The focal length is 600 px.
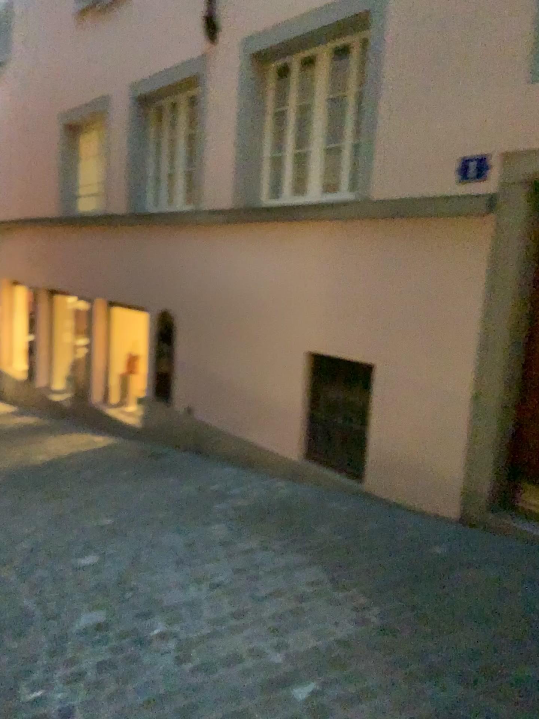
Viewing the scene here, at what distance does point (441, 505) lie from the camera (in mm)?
3994

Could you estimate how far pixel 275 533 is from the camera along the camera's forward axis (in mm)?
3793

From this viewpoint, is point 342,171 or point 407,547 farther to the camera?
point 342,171

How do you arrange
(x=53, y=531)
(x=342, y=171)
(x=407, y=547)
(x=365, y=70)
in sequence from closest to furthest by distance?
1. (x=407, y=547)
2. (x=53, y=531)
3. (x=365, y=70)
4. (x=342, y=171)

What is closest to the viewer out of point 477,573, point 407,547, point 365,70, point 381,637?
point 381,637

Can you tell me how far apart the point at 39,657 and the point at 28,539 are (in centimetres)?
151

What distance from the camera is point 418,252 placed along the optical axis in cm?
409

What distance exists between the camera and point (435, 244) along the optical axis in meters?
3.99

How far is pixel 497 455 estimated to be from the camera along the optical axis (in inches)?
152

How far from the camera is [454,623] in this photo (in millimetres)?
2631

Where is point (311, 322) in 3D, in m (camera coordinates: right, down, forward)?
(0.35, -0.23, 4.91)

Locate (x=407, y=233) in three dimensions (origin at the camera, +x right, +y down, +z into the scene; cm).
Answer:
(96, -82, 416)

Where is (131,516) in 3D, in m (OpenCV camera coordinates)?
(-0.94, 1.14, 4.17)

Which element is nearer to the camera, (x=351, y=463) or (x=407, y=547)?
(x=407, y=547)

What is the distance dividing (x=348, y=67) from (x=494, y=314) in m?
2.41

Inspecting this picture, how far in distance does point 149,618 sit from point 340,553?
1.20 metres

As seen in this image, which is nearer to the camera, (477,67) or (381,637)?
(381,637)

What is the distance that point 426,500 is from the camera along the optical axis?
4086mm

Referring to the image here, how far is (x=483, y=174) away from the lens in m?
3.72

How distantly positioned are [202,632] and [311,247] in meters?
3.12

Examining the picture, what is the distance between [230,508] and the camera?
170 inches

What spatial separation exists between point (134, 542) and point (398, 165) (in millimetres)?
3042

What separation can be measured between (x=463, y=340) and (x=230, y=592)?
2109mm
